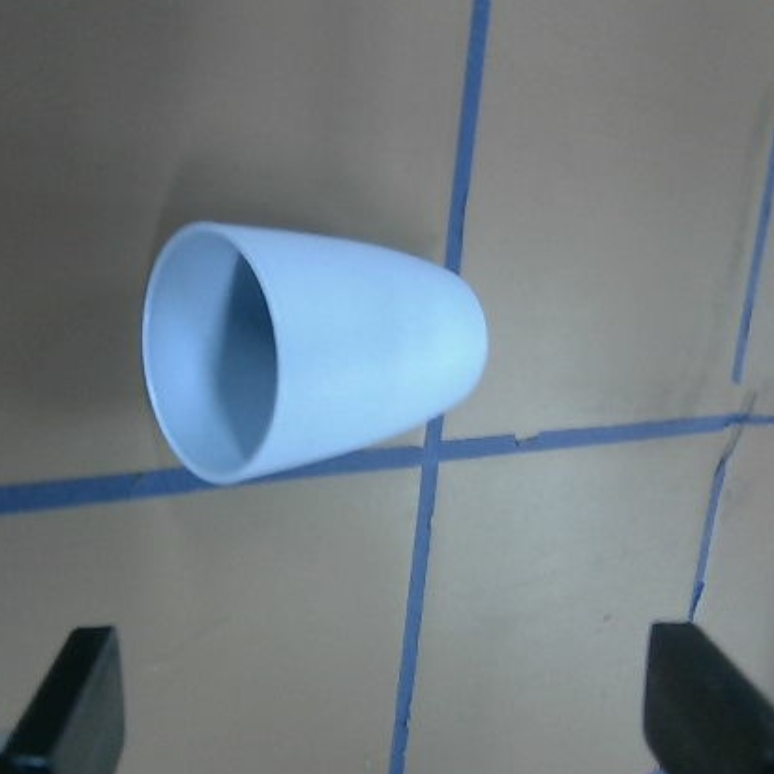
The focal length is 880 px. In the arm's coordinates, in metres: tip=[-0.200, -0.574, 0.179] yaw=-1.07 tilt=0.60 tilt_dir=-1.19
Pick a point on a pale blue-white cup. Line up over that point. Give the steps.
Pale blue-white cup: pixel (297, 347)
Spot straight below the gripper: (68, 427)
Offset right in the picture ≈ 0.049 m
Offset up in the picture ≈ 0.033 m
Picture right, in the arm's axes = (cos(yaw), sin(yaw)) = (cos(-1.07), sin(-1.07)) = (0.480, -0.877)
Picture up, in the arm's axes = (-sin(yaw), cos(yaw)) = (0.877, 0.480)
Move = offset right × picture right + offset up × picture up = 0.049 × (0.480, -0.877) + 0.033 × (0.877, 0.480) = (0.052, -0.027) m
New position = tip + move = (-0.200, -0.574) + (0.052, -0.027) = (-0.148, -0.601) m
Distance to move = √(0.052² + (-0.027)²) = 0.059 m
Lined up before moving (within 0.02 m)? 0.059 ≥ 0.02, so no
